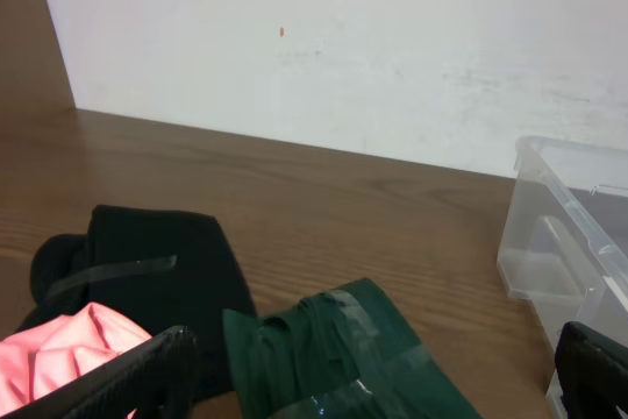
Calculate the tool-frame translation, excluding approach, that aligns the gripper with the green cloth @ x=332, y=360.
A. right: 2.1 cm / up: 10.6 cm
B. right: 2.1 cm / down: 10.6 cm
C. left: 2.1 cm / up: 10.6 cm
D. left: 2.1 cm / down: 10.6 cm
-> D
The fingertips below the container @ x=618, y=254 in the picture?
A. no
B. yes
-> B
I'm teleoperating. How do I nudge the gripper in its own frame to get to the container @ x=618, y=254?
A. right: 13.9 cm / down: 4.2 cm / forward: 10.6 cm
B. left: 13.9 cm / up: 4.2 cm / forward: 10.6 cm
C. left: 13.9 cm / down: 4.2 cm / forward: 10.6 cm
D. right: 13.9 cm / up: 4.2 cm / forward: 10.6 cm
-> A
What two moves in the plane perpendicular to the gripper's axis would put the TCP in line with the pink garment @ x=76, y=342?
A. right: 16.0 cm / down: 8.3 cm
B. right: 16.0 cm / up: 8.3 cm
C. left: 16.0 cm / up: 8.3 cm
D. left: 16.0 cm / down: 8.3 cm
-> D
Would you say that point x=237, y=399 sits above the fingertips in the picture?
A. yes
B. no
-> B
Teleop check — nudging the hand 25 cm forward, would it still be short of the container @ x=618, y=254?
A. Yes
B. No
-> B
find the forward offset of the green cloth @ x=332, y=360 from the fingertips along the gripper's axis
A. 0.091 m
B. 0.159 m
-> A
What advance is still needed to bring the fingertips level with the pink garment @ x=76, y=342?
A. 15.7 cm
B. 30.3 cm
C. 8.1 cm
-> C
